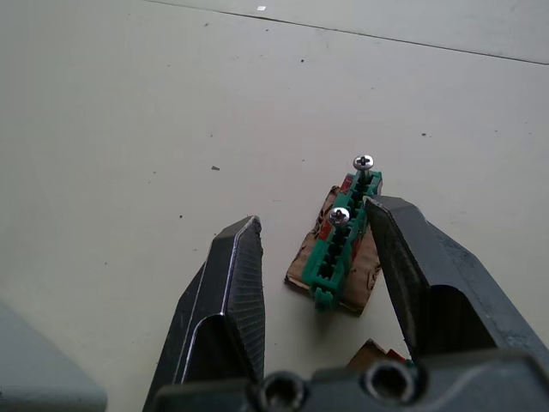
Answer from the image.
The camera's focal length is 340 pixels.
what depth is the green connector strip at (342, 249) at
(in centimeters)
The green connector strip at (342, 249) appears at a camera distance of 10.0 centimetres.
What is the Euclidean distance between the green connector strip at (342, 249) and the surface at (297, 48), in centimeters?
In the real scene, the green connector strip at (342, 249) and the surface at (297, 48) are separated by 10.8 centimetres, point to point.
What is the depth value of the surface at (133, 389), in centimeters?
The surface at (133, 389) lies at roughly 9.2 centimetres from the camera.
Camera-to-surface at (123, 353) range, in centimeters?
From where the picture was taken, the surface at (123, 353) is about 9.8 centimetres away.
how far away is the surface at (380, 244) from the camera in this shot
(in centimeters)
From where the picture was taken, the surface at (380, 244) is about 8.7 centimetres away.
